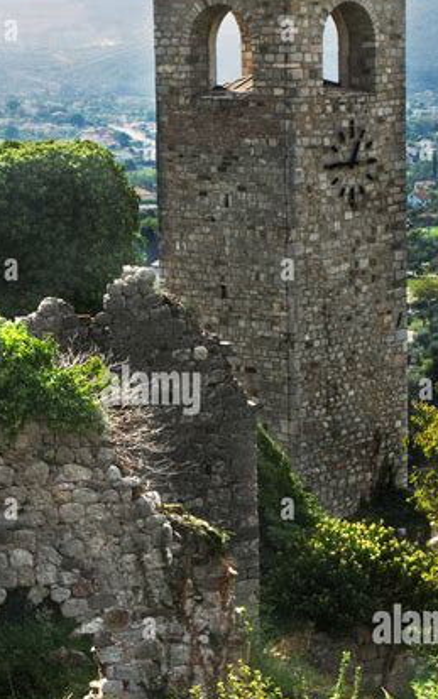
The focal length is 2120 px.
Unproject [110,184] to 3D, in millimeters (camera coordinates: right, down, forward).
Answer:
(-1667, -2536, 32776)

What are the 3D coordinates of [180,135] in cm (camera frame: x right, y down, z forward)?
(-57, -312, 3118)

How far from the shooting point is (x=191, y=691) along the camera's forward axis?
11966 millimetres

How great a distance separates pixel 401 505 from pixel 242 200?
552 cm

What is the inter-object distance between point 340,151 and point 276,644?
12.6m

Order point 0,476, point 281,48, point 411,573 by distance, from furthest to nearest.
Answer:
point 281,48 > point 411,573 > point 0,476

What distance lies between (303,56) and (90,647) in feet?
61.7

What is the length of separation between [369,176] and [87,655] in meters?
20.5

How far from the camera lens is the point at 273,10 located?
2994 centimetres

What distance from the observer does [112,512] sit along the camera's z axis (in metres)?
12.4

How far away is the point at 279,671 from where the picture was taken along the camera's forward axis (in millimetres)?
15590

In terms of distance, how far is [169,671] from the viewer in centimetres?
1262

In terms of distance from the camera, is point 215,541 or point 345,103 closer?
point 215,541

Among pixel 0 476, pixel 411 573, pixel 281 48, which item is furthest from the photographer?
pixel 281 48

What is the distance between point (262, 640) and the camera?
745 inches

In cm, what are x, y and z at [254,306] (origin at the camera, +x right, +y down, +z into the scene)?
(52, -63, 3116)

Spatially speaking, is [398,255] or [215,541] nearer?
[215,541]

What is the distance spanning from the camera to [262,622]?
20.5 m

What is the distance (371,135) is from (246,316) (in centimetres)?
339

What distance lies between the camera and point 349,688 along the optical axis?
20.0 meters

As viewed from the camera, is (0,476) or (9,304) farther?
(9,304)

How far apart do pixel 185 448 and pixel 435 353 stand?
108 ft

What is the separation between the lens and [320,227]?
31362 millimetres
